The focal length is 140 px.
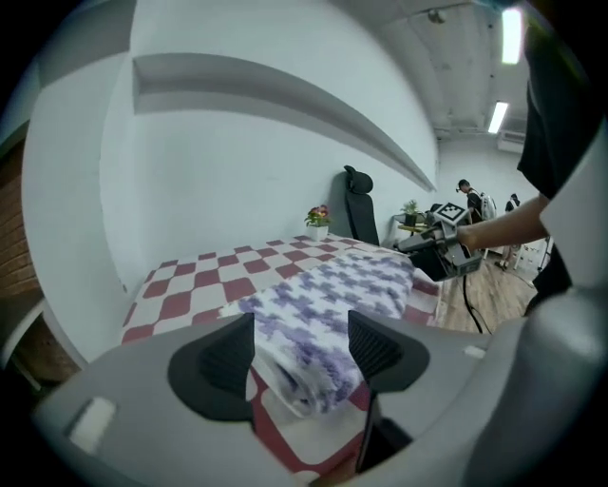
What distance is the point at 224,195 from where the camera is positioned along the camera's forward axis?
0.510m

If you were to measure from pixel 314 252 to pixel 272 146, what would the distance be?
19.99 inches

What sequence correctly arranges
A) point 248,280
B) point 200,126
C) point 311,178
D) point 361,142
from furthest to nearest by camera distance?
1. point 361,142
2. point 311,178
3. point 200,126
4. point 248,280

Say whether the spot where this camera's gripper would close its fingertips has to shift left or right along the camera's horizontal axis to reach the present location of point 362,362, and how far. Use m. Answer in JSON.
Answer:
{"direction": "right", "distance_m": 0.028}

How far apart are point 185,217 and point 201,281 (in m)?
0.294

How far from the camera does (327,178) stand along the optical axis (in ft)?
2.648

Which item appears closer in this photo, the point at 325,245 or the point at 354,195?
the point at 325,245

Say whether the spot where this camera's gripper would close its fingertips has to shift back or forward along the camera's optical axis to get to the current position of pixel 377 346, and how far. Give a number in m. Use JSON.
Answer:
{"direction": "back", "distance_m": 0.053}

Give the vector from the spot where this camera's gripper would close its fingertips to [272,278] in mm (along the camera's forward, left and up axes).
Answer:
(230, 84, -35)

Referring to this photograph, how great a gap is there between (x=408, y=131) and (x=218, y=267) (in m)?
2.062

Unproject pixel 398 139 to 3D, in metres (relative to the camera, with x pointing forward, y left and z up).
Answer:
(0.993, -0.871, 0.942)

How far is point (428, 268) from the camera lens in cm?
26.7

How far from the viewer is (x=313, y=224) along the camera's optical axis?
0.617 meters

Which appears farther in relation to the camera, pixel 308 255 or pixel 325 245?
pixel 325 245

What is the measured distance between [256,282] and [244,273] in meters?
0.056

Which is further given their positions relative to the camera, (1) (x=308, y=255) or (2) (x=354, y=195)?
(2) (x=354, y=195)

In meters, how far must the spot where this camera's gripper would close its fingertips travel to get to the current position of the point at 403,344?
0.075

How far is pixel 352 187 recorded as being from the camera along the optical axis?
766 millimetres

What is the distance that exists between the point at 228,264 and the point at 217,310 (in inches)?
7.88

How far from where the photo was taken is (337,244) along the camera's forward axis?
0.588 meters

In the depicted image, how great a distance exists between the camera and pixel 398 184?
1.491m

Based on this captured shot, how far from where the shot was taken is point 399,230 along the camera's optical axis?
1822mm

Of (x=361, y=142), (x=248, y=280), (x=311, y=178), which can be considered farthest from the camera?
(x=361, y=142)

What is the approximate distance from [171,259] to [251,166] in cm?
48.7

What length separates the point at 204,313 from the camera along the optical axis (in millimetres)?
210

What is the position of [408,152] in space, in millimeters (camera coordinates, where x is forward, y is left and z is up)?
(1191, -1150, 976)

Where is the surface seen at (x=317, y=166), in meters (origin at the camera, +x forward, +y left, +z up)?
(0.745, -0.082, 0.424)
